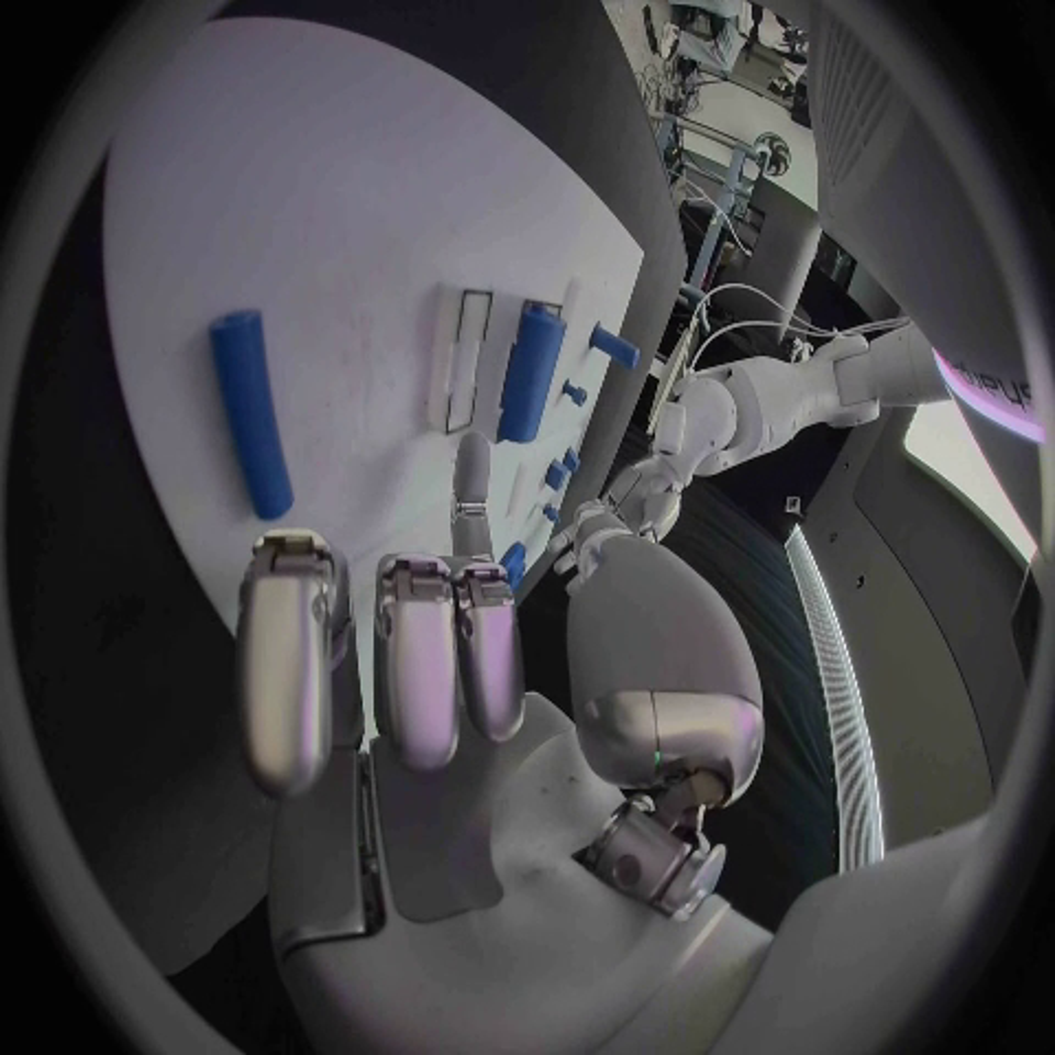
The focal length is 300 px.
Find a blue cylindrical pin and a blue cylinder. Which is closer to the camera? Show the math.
Blue cylindrical pin: pixel (625, 352), depth ≈ 22.0 cm
Blue cylinder: pixel (532, 361), depth ≈ 14.1 cm
Depths: 14.1 < 22.0
Answer: blue cylinder
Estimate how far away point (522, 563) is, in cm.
34.9
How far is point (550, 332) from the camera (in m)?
0.134
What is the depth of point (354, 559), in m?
0.133
